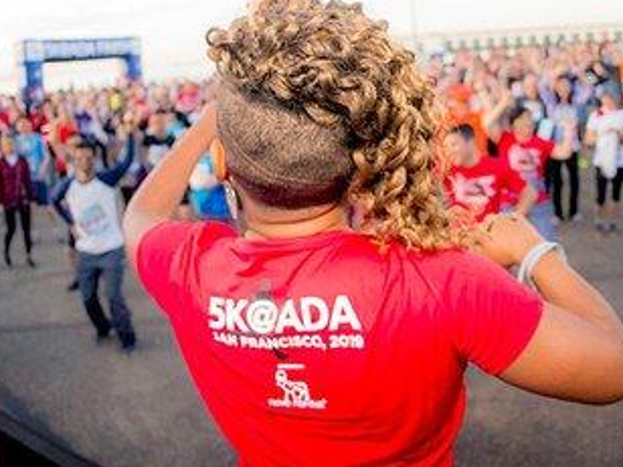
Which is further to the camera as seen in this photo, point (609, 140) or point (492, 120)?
point (609, 140)

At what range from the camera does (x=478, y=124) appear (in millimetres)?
8593

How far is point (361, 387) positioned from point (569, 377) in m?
0.31

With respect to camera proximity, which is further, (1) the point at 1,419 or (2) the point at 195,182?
(2) the point at 195,182

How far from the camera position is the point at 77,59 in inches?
917

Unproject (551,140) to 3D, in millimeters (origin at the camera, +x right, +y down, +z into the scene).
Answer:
(2653, -1029, 8920)

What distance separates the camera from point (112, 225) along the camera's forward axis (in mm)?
6150

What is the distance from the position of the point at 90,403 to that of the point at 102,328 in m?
1.29

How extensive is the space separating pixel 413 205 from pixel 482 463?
3.03 metres

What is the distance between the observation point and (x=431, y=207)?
1.16 metres

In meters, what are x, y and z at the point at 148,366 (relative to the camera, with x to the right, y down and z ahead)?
(-1.14, 0.94, 5.74)

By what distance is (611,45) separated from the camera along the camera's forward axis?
681 inches

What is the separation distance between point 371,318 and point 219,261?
0.27 m

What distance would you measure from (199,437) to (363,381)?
11.3 feet

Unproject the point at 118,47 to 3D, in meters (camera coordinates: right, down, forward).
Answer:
(-5.70, -5.50, 24.63)

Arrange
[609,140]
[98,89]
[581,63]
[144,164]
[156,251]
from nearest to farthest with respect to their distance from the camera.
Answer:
[156,251] < [609,140] < [144,164] < [581,63] < [98,89]

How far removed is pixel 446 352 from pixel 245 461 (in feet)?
1.80

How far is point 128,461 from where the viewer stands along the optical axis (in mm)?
4252

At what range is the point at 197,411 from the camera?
15.9 ft

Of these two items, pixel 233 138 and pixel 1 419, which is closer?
pixel 233 138

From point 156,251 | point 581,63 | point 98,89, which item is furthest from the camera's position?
point 98,89

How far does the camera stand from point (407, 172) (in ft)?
3.79

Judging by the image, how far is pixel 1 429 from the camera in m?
4.20
